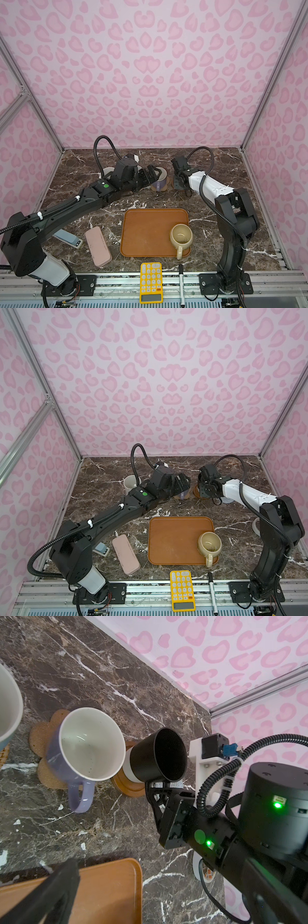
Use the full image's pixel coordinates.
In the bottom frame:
Along the camera's viewing axis, the dark wooden disc located at [128, 786] is 34.3 cm out.
The off-center distance of the dark wooden disc located at [128, 786] from the gripper centerline is 5.7 cm left.
Straight-line range from the fingertips to the cork paw coaster located at [43, 741]: 24.9 cm.
